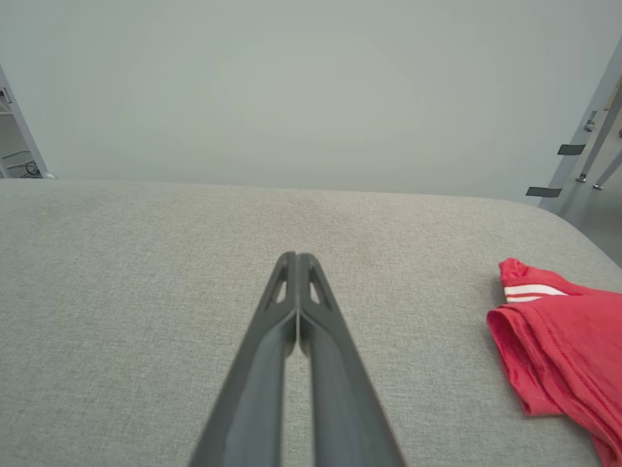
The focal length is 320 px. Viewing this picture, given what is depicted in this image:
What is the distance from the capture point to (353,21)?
0.53 metres

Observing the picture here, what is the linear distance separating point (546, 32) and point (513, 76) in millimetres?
73

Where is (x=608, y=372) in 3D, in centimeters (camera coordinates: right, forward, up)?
(20.8, 23.0, -9.7)

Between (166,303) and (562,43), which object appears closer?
(166,303)

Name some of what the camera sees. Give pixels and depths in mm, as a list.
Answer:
- garment (591, 353): 238 mm

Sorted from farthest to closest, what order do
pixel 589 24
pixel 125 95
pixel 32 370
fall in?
pixel 125 95 → pixel 589 24 → pixel 32 370

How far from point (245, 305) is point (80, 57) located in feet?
2.13

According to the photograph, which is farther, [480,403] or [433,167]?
[433,167]

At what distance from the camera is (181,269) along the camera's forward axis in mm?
315

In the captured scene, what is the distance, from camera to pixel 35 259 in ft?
1.04

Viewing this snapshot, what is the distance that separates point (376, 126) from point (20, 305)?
59.5 centimetres

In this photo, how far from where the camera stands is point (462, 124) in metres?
0.61

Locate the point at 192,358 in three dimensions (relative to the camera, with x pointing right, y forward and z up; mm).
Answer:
(-91, 241, -97)

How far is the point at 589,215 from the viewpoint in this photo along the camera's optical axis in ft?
4.58

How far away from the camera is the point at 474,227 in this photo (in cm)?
41.8

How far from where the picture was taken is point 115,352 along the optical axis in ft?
0.79

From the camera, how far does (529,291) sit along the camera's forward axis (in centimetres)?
28.0

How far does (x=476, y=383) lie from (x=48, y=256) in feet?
1.39
